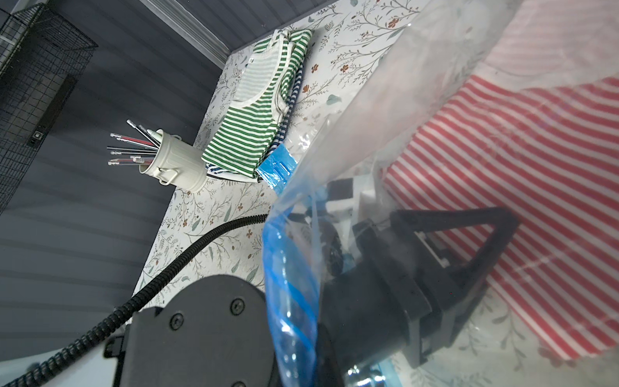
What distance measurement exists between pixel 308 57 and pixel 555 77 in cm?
38.2

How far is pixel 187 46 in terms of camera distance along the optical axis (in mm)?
735

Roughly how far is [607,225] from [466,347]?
0.403 ft

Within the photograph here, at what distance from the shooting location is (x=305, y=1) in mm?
564

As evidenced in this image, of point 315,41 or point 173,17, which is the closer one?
point 315,41

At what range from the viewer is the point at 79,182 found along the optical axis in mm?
601

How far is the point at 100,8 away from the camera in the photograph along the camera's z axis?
0.599 m

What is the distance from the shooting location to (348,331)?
134 millimetres

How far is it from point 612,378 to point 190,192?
665 millimetres

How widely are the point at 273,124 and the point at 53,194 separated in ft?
1.717

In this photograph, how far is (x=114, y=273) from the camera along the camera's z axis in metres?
0.664

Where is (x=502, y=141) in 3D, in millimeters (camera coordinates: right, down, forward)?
(152, -38, 203)

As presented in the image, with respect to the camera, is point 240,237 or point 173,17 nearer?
point 240,237

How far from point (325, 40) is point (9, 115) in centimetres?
61.7

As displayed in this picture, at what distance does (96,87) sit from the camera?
609 mm

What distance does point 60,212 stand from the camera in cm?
58.4

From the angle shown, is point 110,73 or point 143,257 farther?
point 143,257

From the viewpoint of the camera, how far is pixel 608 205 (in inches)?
6.45

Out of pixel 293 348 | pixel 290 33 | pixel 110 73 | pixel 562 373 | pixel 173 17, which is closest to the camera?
pixel 293 348

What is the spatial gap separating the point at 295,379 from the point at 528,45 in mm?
292

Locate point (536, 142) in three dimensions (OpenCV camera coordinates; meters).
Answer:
(0.165, -0.035, 0.188)

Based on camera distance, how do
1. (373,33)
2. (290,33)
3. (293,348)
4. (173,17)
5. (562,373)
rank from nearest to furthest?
(293,348)
(562,373)
(373,33)
(290,33)
(173,17)

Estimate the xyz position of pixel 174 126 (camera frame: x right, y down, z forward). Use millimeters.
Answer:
(-372, -172, 727)
